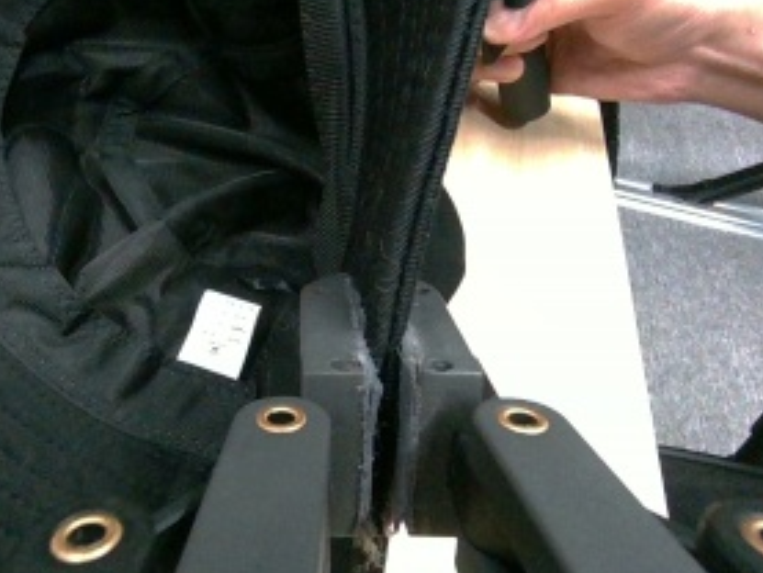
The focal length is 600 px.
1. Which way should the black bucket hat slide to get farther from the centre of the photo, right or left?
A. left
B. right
A
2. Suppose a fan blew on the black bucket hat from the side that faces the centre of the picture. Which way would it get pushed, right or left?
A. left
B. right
A
